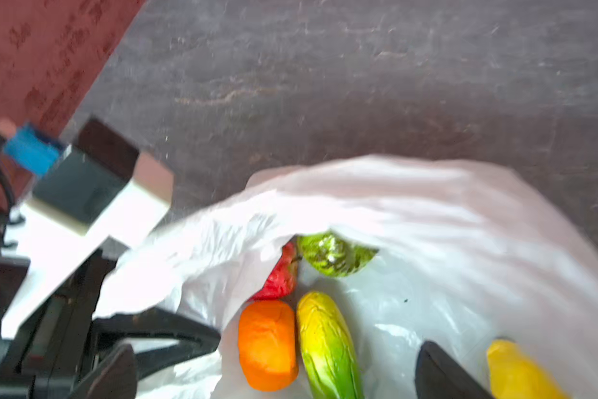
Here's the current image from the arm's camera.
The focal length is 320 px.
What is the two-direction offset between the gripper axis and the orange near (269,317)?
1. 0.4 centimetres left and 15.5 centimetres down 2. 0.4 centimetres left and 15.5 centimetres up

1.

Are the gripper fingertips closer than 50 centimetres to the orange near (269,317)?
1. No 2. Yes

2.

